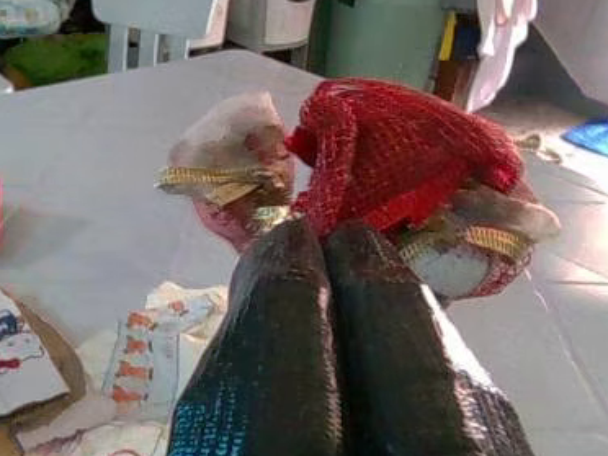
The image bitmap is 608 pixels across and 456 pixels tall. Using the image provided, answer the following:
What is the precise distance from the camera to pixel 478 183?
0.12m

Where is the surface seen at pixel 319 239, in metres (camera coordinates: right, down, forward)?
(0.002, 0.002, 0.098)

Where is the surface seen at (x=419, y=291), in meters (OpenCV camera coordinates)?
(0.013, 0.007, 0.076)

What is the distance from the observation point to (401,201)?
0.12 meters

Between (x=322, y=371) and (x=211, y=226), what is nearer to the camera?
(x=322, y=371)

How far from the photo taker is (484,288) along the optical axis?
126mm

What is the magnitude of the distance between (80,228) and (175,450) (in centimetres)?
36.8

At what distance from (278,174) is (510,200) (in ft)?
0.15

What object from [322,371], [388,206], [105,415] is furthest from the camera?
[105,415]

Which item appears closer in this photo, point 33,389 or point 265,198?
point 265,198

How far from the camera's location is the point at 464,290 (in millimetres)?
124

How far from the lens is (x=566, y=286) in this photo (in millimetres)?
438

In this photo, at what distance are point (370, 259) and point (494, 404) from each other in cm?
2.3

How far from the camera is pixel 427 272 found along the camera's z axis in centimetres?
11.9

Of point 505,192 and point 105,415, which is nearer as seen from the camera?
point 505,192

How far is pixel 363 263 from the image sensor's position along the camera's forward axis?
0.263 ft

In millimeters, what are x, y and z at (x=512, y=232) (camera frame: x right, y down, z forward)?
(37, 1, 123)

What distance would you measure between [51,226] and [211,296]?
13.8cm

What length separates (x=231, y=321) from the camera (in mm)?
72

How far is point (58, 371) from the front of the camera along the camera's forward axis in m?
0.29

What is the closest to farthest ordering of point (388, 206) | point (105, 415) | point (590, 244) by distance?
1. point (388, 206)
2. point (105, 415)
3. point (590, 244)

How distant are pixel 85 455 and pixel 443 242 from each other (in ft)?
0.66

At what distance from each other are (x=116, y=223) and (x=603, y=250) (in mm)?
337
